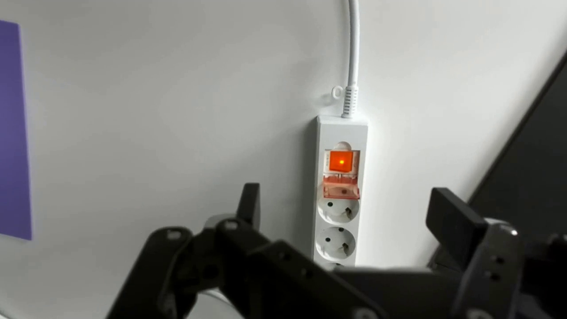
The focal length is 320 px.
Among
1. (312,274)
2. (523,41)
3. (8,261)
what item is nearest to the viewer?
(312,274)

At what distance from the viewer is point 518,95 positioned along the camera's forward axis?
12.35 inches

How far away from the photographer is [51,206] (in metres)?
0.393

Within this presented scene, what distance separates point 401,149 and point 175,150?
0.244 metres

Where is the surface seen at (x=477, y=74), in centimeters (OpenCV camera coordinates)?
(18.3, -8.3, 31.1)

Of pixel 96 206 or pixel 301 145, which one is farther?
pixel 96 206

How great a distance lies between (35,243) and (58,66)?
231 millimetres

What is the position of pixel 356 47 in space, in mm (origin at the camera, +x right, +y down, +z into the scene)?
(66, -105, 300)

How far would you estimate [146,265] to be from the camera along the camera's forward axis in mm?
94

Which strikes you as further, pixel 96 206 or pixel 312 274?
pixel 96 206

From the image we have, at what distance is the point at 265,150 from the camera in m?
0.351

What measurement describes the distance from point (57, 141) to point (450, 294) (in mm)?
414

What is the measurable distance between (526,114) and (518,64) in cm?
5.0

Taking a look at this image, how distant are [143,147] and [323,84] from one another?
20.8 centimetres

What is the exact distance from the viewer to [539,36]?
0.974ft

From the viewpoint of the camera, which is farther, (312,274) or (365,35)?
(365,35)

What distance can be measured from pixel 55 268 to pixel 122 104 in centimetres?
24.6

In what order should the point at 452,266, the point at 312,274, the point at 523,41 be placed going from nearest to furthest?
the point at 312,274 → the point at 523,41 → the point at 452,266

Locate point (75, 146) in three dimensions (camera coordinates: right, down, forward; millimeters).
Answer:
(-236, -17, 366)

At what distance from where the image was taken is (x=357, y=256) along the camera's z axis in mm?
384

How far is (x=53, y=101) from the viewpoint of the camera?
352 millimetres

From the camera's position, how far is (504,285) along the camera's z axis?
0.082m

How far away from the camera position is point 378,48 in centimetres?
31.0
